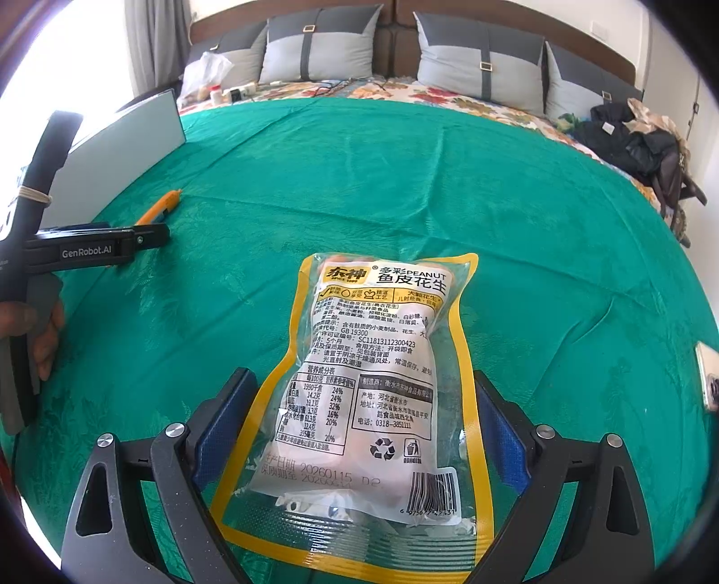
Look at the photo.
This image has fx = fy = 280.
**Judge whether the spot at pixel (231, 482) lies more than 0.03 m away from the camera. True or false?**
True.

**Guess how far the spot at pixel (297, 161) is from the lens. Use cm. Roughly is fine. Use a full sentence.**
The camera sees the spot at pixel (297, 161) at a depth of 24 cm.

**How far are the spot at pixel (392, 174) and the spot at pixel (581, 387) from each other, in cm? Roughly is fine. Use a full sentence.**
The 3D distance between the spot at pixel (392, 174) and the spot at pixel (581, 387) comes to 21 cm.

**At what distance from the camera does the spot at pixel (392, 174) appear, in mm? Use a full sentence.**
The estimated depth of the spot at pixel (392, 174) from the camera is 223 mm.

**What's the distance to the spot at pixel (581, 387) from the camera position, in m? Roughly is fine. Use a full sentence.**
From the lens, the spot at pixel (581, 387) is about 0.10 m away.

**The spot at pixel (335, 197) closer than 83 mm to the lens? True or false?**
False.

